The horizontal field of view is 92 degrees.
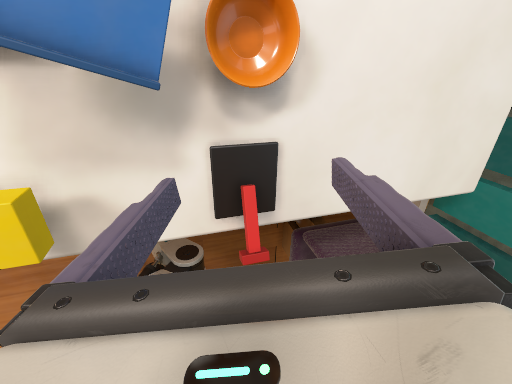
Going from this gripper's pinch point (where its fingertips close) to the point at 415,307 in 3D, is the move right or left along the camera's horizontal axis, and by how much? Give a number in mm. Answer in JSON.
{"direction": "right", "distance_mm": 41}

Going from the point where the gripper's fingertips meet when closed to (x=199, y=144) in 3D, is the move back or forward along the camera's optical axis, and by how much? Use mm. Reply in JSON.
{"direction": "forward", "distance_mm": 195}

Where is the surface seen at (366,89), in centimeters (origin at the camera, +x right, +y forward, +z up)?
(19.7, 44.3, 18.3)

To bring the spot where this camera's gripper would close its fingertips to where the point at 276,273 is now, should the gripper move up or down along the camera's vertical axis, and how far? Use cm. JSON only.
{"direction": "down", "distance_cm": 3.3}

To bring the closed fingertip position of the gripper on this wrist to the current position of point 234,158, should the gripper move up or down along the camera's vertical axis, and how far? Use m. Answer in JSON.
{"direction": "up", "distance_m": 0.048}

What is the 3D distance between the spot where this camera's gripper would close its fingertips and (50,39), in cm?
22.0

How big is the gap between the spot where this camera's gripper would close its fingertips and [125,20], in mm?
198

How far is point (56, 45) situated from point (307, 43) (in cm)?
31.8

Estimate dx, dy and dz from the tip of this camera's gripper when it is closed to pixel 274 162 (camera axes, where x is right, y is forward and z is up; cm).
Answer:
(3.5, 23.8, 4.4)

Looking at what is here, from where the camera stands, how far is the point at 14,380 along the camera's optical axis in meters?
0.053

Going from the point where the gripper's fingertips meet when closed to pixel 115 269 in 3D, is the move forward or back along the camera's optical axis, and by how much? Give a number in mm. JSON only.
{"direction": "back", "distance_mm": 91}

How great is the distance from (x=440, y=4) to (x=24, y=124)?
0.657 m

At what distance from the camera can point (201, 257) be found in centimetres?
91.9

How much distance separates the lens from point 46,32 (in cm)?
21.7

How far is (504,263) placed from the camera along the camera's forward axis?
0.795m

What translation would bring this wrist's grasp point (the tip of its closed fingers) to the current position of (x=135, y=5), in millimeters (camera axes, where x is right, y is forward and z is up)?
(-112, 26, 167)

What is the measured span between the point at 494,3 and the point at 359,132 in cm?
31.6

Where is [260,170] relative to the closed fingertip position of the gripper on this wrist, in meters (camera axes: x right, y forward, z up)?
(0.010, 0.237, 0.030)

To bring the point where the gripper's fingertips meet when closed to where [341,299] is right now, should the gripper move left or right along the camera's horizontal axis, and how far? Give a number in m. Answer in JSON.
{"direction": "right", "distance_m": 0.023}

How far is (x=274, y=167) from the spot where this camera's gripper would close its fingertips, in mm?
247
